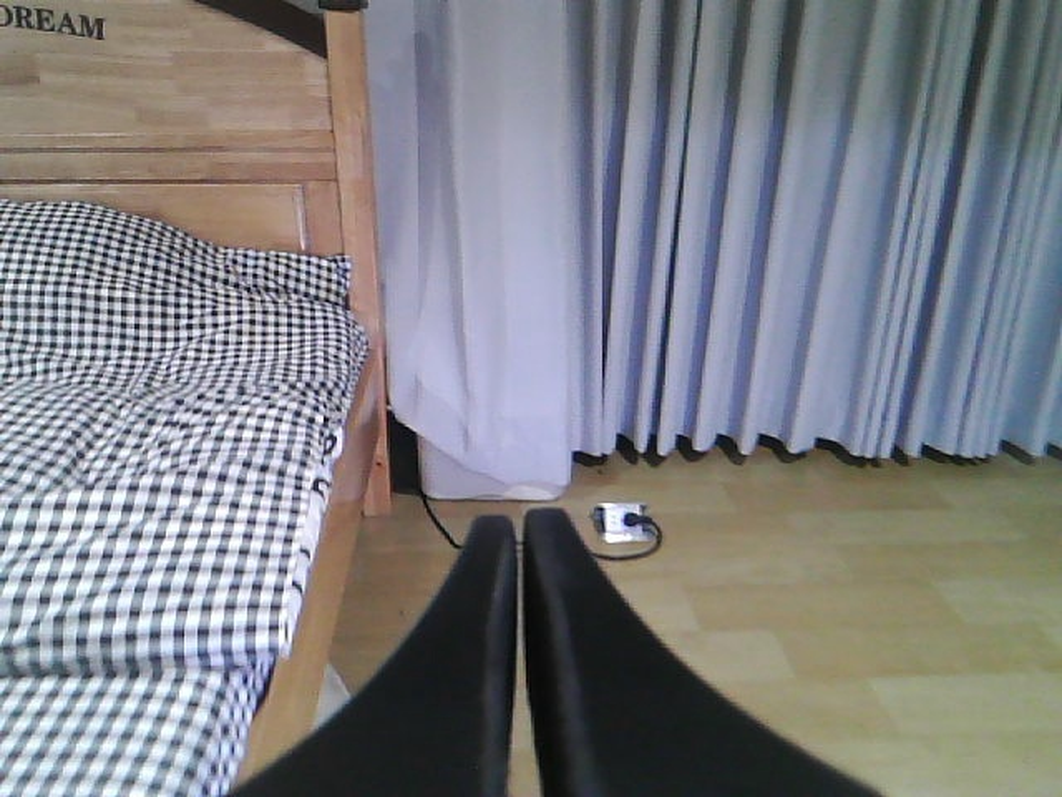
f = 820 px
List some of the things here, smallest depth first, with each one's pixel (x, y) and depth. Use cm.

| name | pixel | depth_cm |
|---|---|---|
| checkered blanket | [166, 733] | 67.3 |
| checkered blanket | [171, 402] | 104.7 |
| wooden bed | [206, 122] | 147.7 |
| white power strip | [611, 523] | 176.7 |
| white curtain | [798, 223] | 184.8 |

